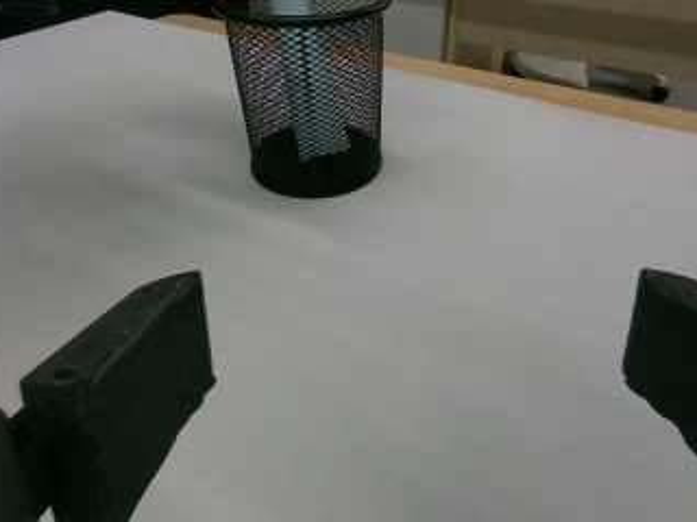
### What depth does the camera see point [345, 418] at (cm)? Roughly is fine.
17 centimeters

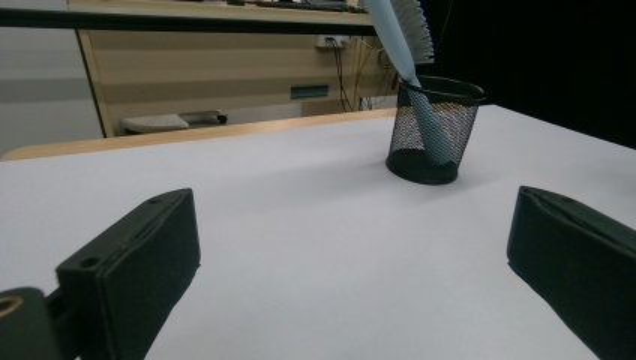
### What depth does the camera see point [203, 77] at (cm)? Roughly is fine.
137 centimeters

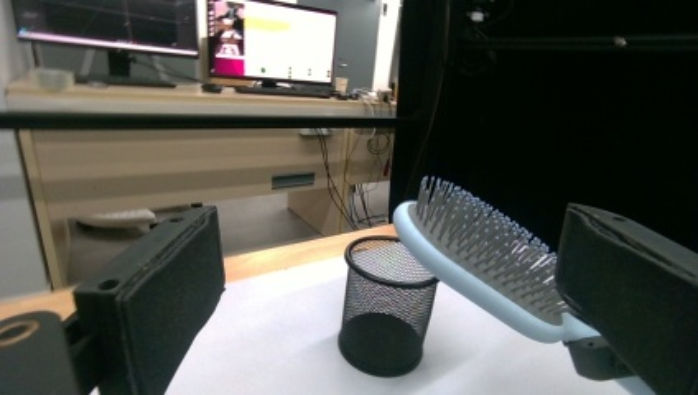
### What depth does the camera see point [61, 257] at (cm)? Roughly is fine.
132 centimeters

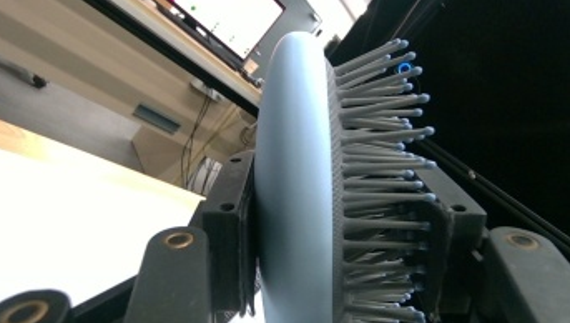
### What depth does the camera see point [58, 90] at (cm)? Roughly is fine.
205 centimeters

